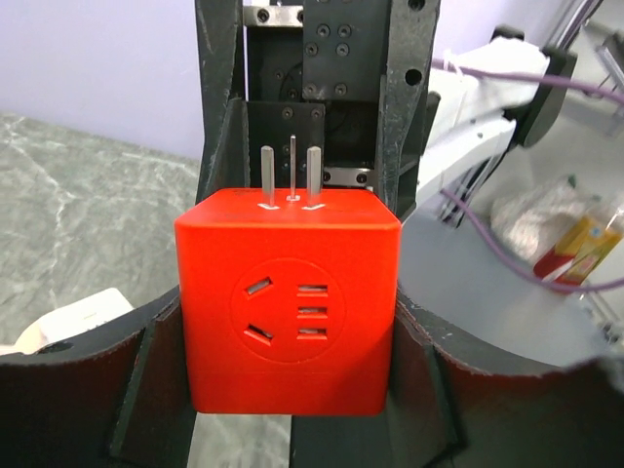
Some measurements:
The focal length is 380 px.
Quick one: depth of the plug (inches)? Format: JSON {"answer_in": 3.8}
